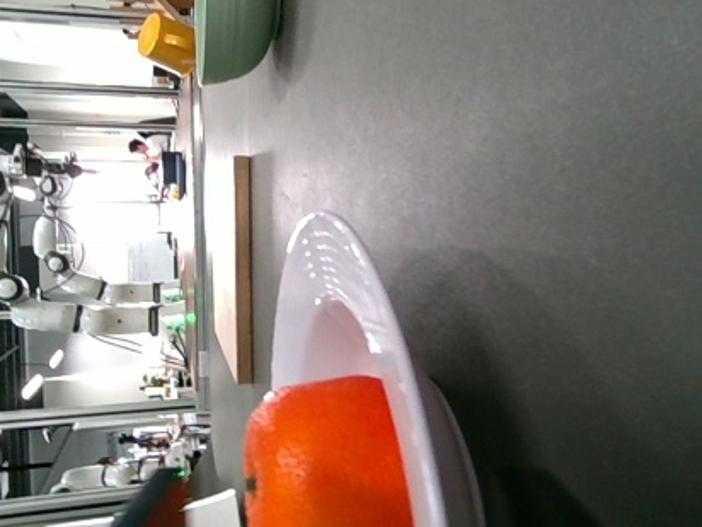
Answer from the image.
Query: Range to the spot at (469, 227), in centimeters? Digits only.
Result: 19.4
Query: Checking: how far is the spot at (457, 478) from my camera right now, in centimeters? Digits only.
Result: 16.3
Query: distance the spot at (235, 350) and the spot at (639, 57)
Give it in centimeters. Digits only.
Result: 60.1
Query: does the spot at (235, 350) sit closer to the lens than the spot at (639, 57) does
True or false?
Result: False.
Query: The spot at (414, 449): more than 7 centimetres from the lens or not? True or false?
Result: True.
